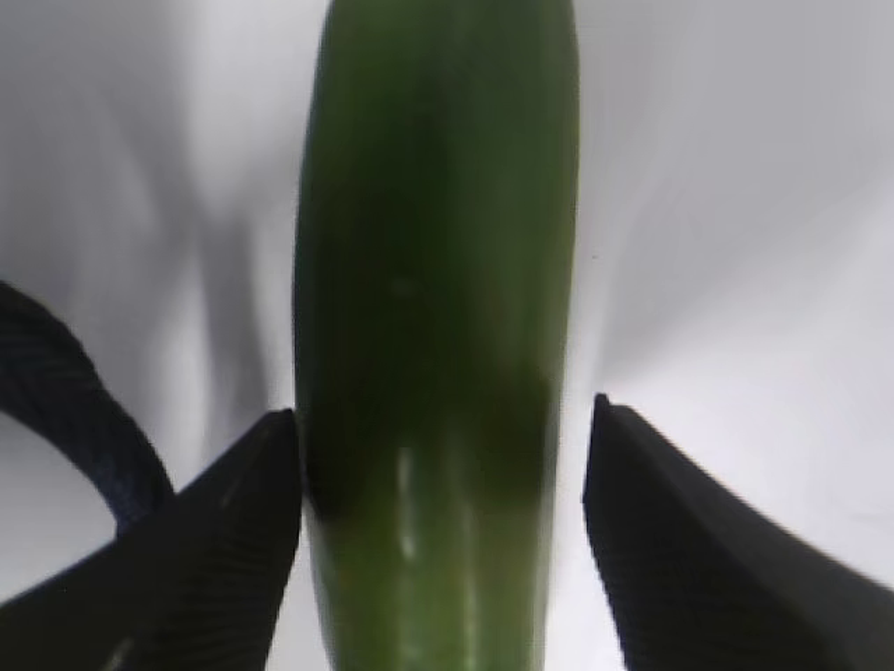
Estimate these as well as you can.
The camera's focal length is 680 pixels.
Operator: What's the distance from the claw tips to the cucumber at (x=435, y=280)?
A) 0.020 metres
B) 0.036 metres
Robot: B)
